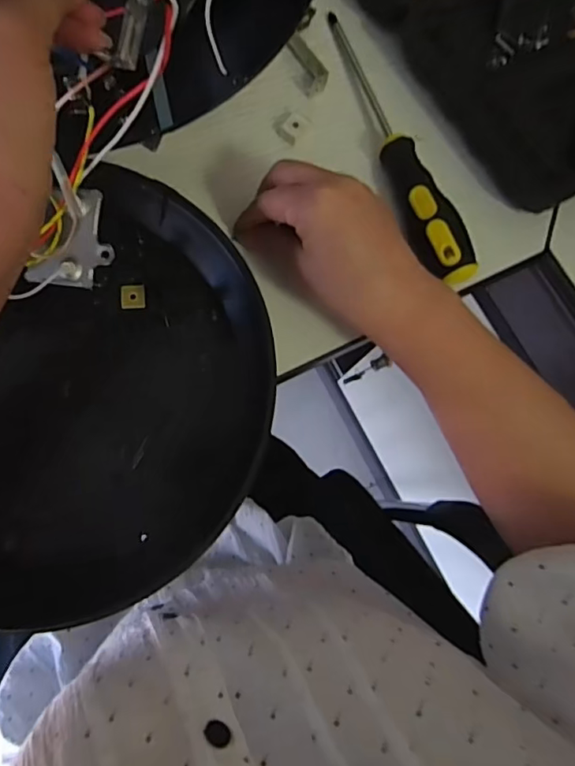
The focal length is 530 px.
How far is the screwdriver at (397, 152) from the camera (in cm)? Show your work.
Edge pixels: (335, 16), (453, 286)
True size across the view ≈ 19.5 cm
Size in the image = √((453 − 335)² + (286 − 16)²) = 295 px
Depth = focal length × true size / size in the image = 530 × 19.5 / 295 = 35.0 cm
